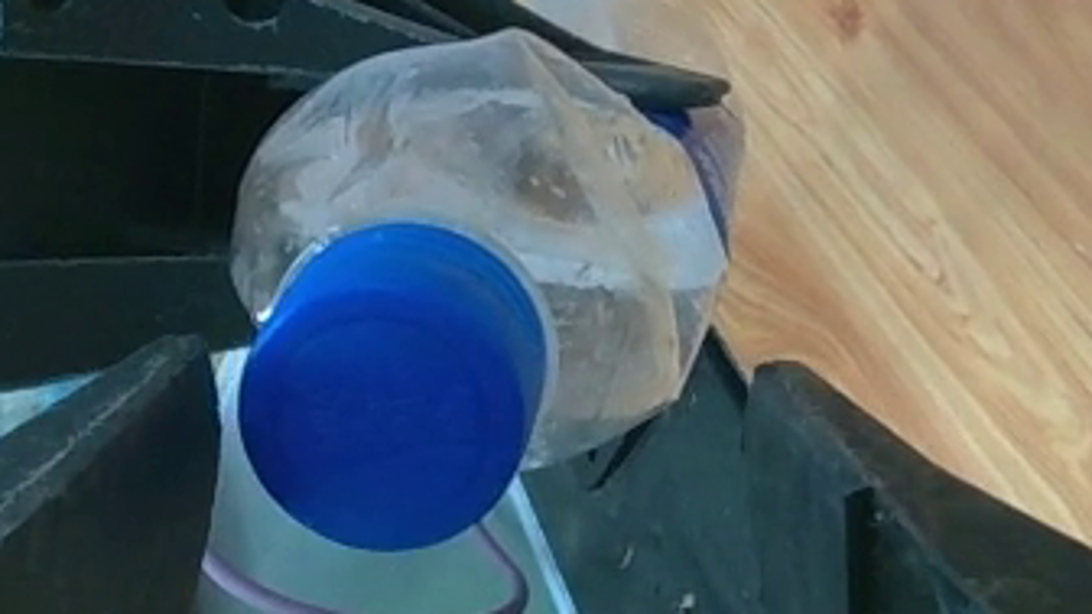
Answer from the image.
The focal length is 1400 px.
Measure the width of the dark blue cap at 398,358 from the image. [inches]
1.1 in
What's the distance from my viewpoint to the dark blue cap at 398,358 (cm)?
13.4 cm
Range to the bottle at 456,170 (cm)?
17.2 cm
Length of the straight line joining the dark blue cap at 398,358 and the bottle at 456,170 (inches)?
1.7 in
